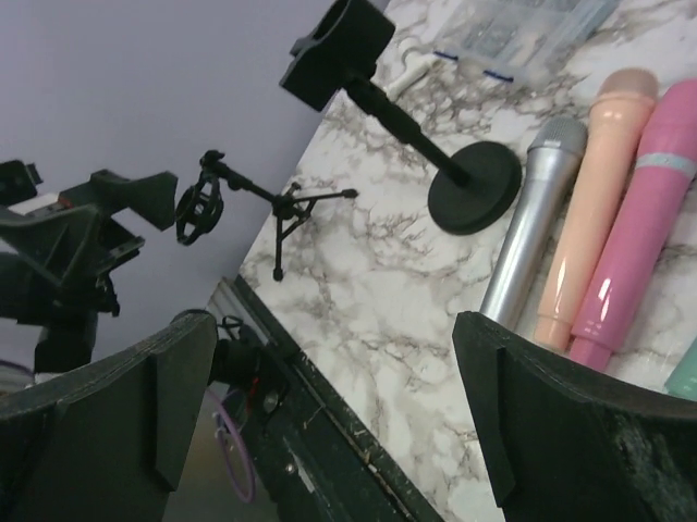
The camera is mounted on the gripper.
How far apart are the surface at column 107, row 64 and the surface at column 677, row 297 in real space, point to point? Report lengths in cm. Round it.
About 81cm.

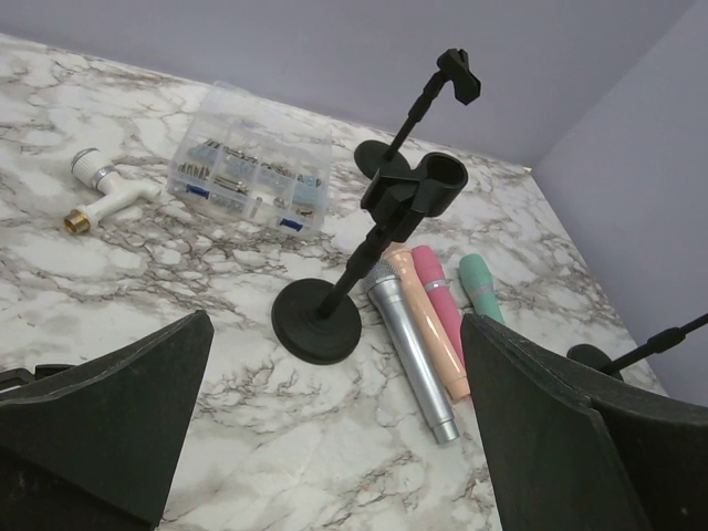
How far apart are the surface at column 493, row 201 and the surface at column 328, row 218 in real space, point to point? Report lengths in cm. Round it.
About 41cm.

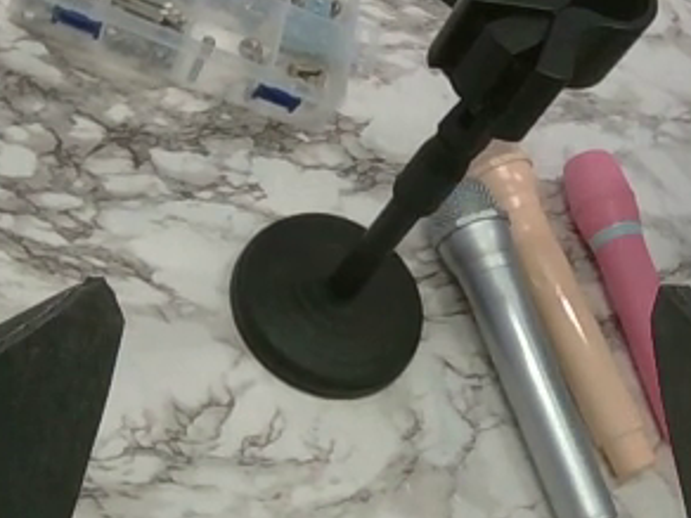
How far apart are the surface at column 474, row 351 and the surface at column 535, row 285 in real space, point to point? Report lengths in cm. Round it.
About 6cm.

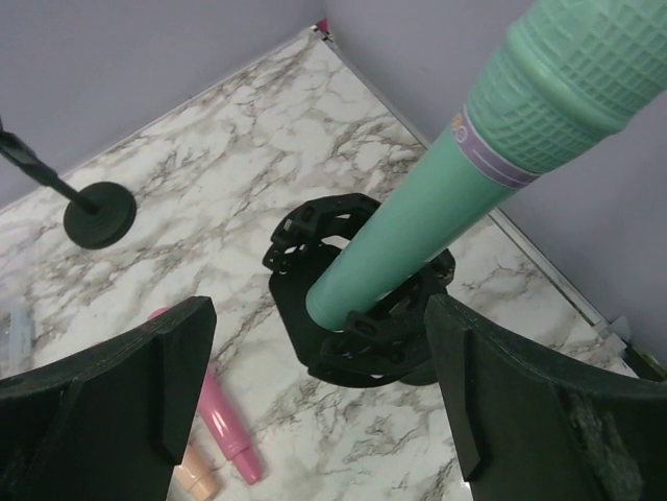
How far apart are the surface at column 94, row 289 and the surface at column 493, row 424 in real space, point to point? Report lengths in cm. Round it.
About 62cm.

